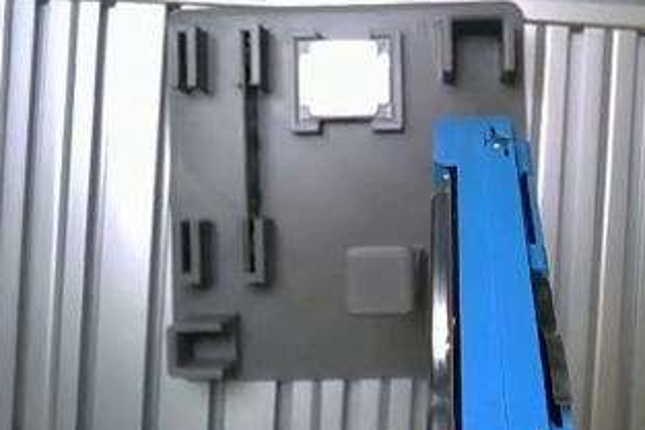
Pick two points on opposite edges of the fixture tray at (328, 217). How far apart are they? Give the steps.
Physical size ≈ 21.4 cm
Edges: (343, 10), (347, 378)
Size in the image = √((347 − 343)² + (378 − 10)²) = 368 px
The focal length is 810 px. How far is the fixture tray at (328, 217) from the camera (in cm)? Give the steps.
Distance from the camera = focal length × physical size / size in the image = 810 × 21.4 / 368 = 47.1 cm
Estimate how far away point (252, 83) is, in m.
0.446
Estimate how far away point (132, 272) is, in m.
0.476
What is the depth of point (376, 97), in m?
0.456
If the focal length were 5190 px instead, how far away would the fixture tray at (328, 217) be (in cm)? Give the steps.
Distance from the camera = focal length × physical size / size in the image = 5190 × 21.4 / 368 = 301.8 cm
